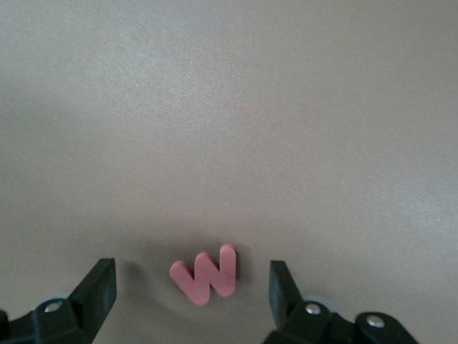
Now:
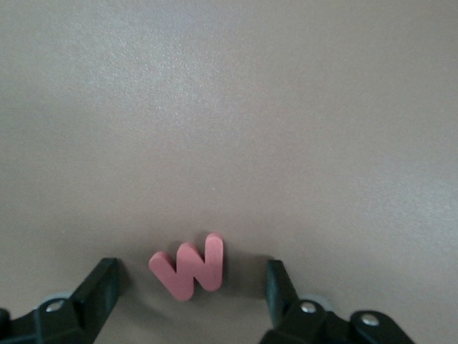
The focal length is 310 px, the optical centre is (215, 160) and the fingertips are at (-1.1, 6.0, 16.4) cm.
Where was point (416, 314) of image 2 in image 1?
[413, 316]
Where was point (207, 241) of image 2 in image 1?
[221, 251]
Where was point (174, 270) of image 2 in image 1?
[192, 278]
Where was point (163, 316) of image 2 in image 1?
[182, 318]
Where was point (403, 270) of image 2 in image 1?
[399, 277]
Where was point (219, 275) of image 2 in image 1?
[233, 282]
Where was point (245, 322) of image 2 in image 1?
[255, 324]
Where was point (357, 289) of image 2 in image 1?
[361, 292]
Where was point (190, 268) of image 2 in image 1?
[207, 276]
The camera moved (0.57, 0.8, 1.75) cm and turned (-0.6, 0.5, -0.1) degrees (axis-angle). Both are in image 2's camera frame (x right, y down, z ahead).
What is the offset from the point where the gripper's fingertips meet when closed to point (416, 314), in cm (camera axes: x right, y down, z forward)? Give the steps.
Match in image 1: (413, 316)
Lens distortion: small
Corrected for the turn = (413, 316) rotated by (0.6, -0.5, 0.1) degrees = (408, 311)
Shift in x = 408 - 416 = -8 px, too small to triangulate
Depth ~ 15.2 cm
Right of the camera ~ 10.0 cm
Down from the camera ~ 7.7 cm
Offset = (right, down, depth) - fingertips = (10.0, 7.7, 15.2) - (-1.1, 6.0, 16.4) = (11.1, 1.7, -1.2) cm
Between the fingers? no
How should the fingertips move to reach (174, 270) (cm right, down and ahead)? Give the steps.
Match in image 1: (192, 278)
Lens distortion: small
Corrected for the turn = (192, 278) rotated by (0.6, -0.5, 0.1) degrees = (189, 274)
Shift in x = 189 - 174 = 15 px
Pixels from centre = 189 - 215 = -26 px
Depth = (focal length * move right - pixels from centre * move ahead) / shift = (310 * 0.57 - (-26) * 1.75) / 15 = (176.7 - (-45.5)) / 15 = 222.2 / 15 = 14.8 cm
Right of the camera = (x - centre x) * depth / focal length = (174 - 215) * 14.8 / 310 = -2.0 cm
Down from the camera = (y - centre y) * depth / focal length = (270 - 160) * 14.8 / 310 = 5.3 cm
Offset = (right, down, depth) - fingertips = (-2.0, 5.3, 14.8) - (-1.1, 6.0, 16.4) = (-0.9, -0.7, -1.6) cm
Between the fingers? yes
